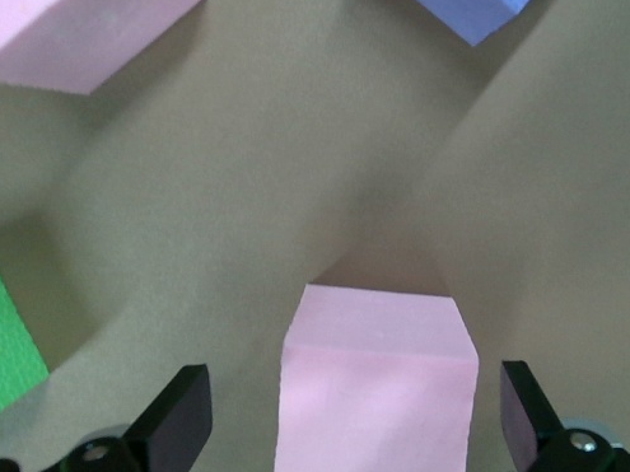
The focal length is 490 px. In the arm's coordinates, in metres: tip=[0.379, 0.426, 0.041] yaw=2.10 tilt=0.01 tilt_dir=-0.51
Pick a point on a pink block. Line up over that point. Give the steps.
Pink block: pixel (381, 364)
Where the gripper would land: (355, 370)
Offset right in the picture ~ 0.009 m
Offset up in the picture ~ 0.011 m
Picture right, in the arm's axes = (cos(yaw), sin(yaw)) = (cos(2.10), sin(2.10)) = (-0.505, 0.863)
Picture up, in the arm's axes = (-sin(yaw), cos(yaw)) = (-0.863, -0.505)
Move = offset right * picture right + offset up * picture up = 0.009 * (-0.505, 0.863) + 0.011 * (-0.863, -0.505) = (-0.014, 0.002) m
Target = tip + move = (0.379, 0.426) + (-0.014, 0.002) = (0.365, 0.428) m
Distance to move = sqrt((-0.014)**2 + 0.002**2) = 0.014 m
Already lined up (within 0.02 m)? 0.014 < 0.02, so yes
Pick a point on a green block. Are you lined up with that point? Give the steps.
Green block: pixel (10, 361)
Where the gripper would land: (355, 370)
Offset right in the picture ~ -0.136 m
Offset up in the picture ~ -0.009 m
Picture right, in the arm's axes = (cos(yaw), sin(yaw)) = (cos(2.10), sin(2.10)) = (-0.505, 0.863)
Picture up, in the arm's axes = (-sin(yaw), cos(yaw)) = (-0.863, -0.505)
Move = offset right * picture right + offset up * picture up = -0.136 * (-0.505, 0.863) + (-0.009) * (-0.863, -0.505) = (0.076, -0.113) m
Target = tip + move = (0.379, 0.426) + (0.076, -0.113) = (0.455, 0.313) m
Distance to move = sqrt(0.076**2 + (-0.113)**2) = 0.136 m
Lined up (within 0.02 m)? 0.136 >= 0.02, so no
